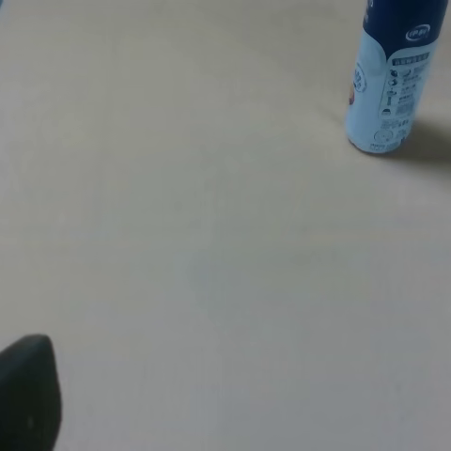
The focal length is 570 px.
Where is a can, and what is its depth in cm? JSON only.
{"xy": [401, 28], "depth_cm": 34.2}
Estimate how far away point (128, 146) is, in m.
0.45
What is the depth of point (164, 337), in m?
0.36
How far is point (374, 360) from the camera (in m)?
0.35
